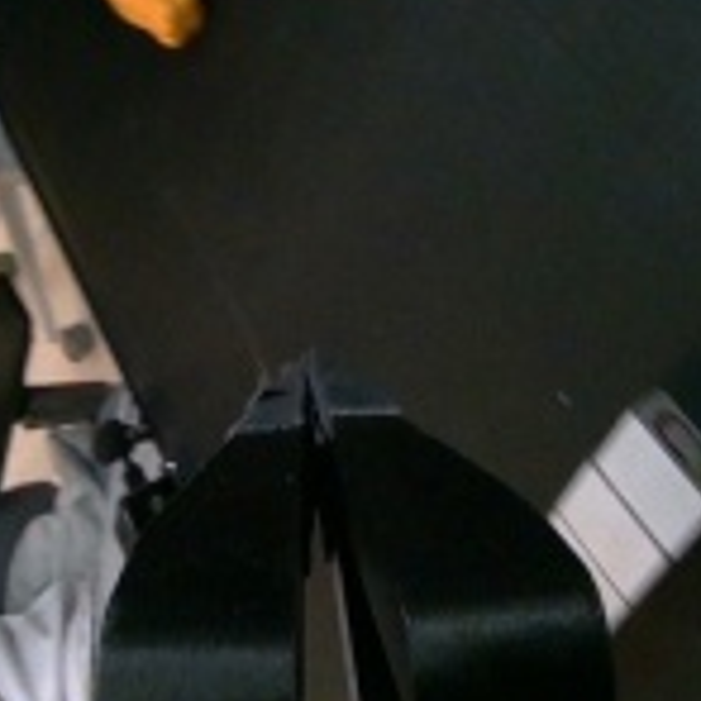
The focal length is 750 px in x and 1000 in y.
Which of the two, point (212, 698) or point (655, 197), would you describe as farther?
point (655, 197)

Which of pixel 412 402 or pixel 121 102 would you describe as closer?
pixel 412 402

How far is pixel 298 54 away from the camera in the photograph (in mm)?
478

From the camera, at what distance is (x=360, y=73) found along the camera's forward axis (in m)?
0.442

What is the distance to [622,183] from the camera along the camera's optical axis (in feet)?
1.108

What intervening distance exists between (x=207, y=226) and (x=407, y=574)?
1.604 feet

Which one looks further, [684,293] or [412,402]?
[412,402]

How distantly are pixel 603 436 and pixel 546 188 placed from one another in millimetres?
90

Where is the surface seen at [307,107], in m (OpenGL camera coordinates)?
(-0.028, 0.116, -0.473)

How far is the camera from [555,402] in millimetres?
359

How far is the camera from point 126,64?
0.628 meters

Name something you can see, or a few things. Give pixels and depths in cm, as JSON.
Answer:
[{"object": "roll", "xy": [650, 503], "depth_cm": 30.4}]

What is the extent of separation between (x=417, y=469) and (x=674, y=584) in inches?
10.36

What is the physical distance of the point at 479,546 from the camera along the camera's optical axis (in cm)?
8.3

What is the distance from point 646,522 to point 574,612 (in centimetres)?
24.9

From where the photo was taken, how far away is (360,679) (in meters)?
0.113

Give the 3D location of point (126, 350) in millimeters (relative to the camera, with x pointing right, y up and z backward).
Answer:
(-194, 0, -633)

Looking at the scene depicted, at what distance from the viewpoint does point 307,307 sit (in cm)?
47.6
